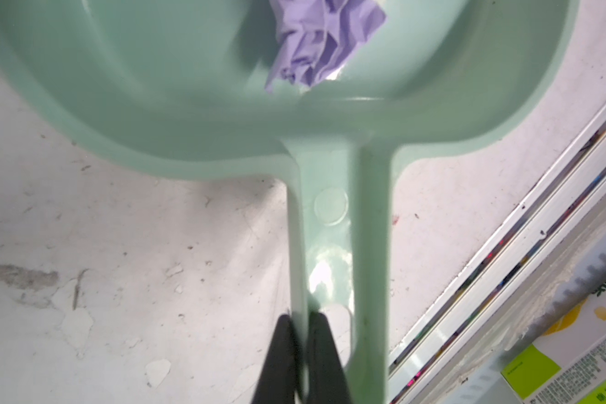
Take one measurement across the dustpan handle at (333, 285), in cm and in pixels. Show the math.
Actual size ≈ 2.6 cm
Edges: (291, 285), (387, 287)
Size in pixels = √((387 - 291)² + (287 - 285)²) = 96 px
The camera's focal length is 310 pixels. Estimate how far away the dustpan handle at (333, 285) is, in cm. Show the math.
Distance from the camera = focal length × actual size / size in pixels = 310 × 2.6 / 96 = 8.4 cm
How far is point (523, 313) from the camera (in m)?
0.21
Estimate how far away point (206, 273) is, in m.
0.13
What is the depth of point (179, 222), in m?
0.12
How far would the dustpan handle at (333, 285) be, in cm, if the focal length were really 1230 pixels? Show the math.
Distance from the camera = focal length × actual size / size in pixels = 1230 × 2.6 / 96 = 33.3 cm
